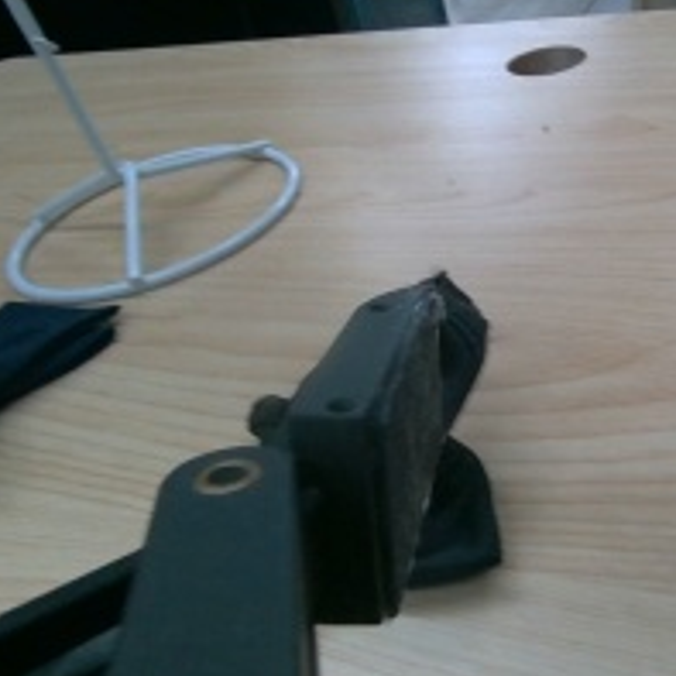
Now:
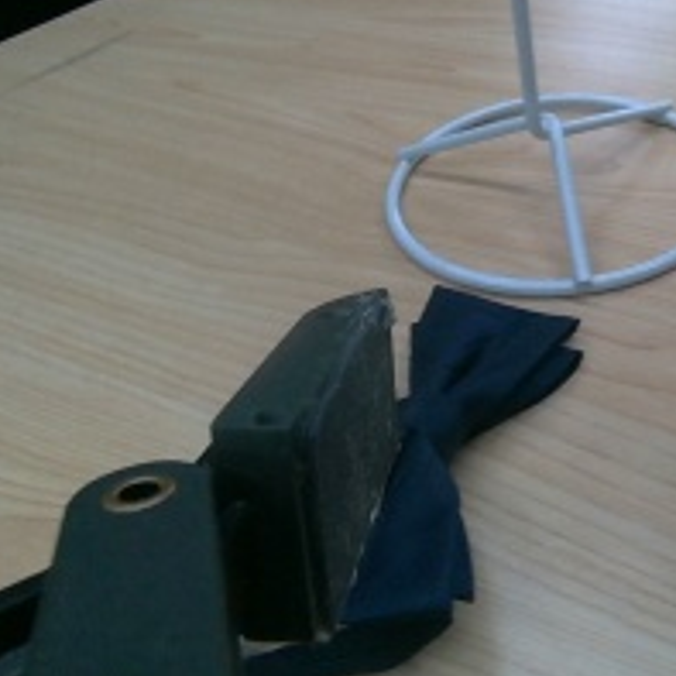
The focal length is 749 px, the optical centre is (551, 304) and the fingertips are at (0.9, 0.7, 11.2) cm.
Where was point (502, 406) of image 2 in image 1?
[30, 374]
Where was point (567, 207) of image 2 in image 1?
[129, 227]
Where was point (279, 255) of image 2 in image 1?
out of view
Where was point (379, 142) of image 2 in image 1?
[28, 212]
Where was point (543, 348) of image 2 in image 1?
[62, 329]
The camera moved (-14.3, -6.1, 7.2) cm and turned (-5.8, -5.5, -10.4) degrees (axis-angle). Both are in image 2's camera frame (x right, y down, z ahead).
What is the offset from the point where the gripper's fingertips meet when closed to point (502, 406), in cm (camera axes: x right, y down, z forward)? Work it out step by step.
In image 1: (30, 374)
Lens distortion: small
Without the rotation = (30, 374) rotated by (5.8, 5.5, 10.4) degrees = (132, 213)
Parallax in x = 132 - 502 = -370 px
Pixels from centre = 132 - 551 = -419 px
Depth = (focal length · move right - pixels from centre · move ahead) / parallax = (749 · (-14.3) - (-419) · 7.2) / (-370) = (-10710.7 - (-3016.8)) / (-370) = -7693.9 / (-370) = 20.8 cm
Right of the camera = (x - centre x) · depth / focal length = (502 - 551) · 20.8 / 749 = -1.4 cm
Down from the camera = (y - centre y) · depth / focal length = (406 - 304) · 20.8 / 749 = 2.8 cm
From the fingertips = (right, down, depth) - fingertips = (-1.4, 2.8, 20.8) - (0.9, 0.7, 11.2) = (-2.3, 2.1, 9.6) cm
Between the fingers? no
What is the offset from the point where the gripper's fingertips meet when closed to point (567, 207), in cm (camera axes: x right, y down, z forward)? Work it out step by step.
In image 1: (129, 227)
Lens distortion: small
Without the rotation = (129, 227) rotated by (5.8, 5.5, 10.4) degrees = (238, 88)
Parallax in x = 238 - 567 = -329 px
Pixels from centre = 238 - 551 = -313 px
Depth = (focal length · move right - pixels from centre · move ahead) / parallax = (749 · (-14.3) - (-313) · 7.2) / (-329) = (-10710.7 - (-2253.6)) / (-329) = -8457.1 / (-329) = 25.7 cm
Right of the camera = (x - centre x) · depth / focal length = (567 - 551) · 25.7 / 749 = 0.5 cm
Down from the camera = (y - centre y) · depth / focal length = (207 - 304) · 25.7 / 749 = -3.3 cm
From the fingertips = (right, down, depth) - fingertips = (0.5, -3.3, 25.7) - (0.9, 0.7, 11.2) = (-0.4, -4.0, 14.5) cm
Between the fingers? no
